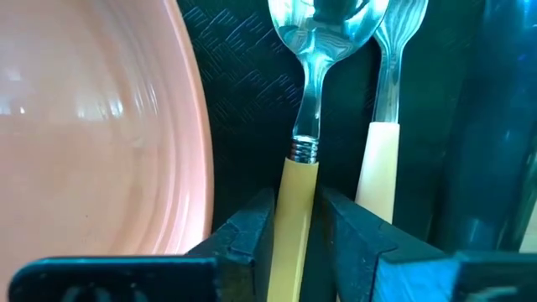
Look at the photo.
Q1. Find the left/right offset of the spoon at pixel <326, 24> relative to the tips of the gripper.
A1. Close to 0.008 metres right.

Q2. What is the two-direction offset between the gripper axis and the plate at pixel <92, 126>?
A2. It's 0.084 metres left and 0.027 metres up.

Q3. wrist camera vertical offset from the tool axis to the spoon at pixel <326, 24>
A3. Jog 0.064 metres up.

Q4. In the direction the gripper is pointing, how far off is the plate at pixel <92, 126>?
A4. Roughly 0.010 metres.

